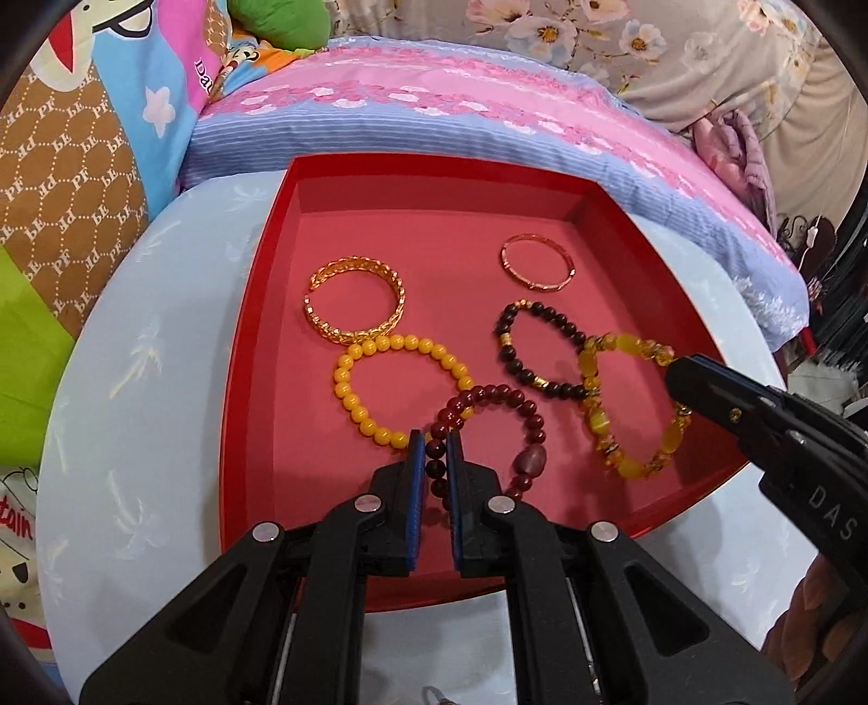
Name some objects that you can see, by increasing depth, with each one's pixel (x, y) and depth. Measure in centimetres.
1. red tray: [291, 452]; 13.2 cm
2. gold bangle: [333, 334]; 16.1 cm
3. black bead bracelet: [513, 365]; 17.1 cm
4. pink blue bedding: [366, 94]; 31.1 cm

